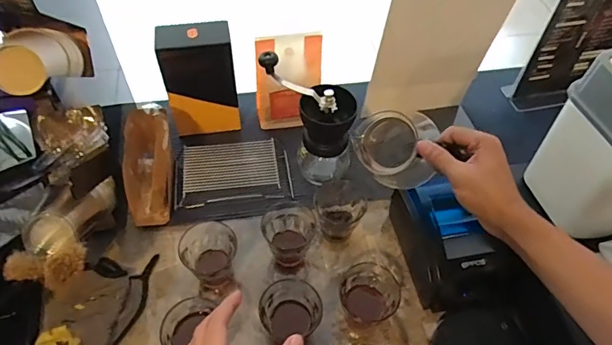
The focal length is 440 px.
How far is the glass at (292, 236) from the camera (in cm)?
67.9
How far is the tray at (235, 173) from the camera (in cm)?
75.2
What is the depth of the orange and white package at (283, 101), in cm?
80.0
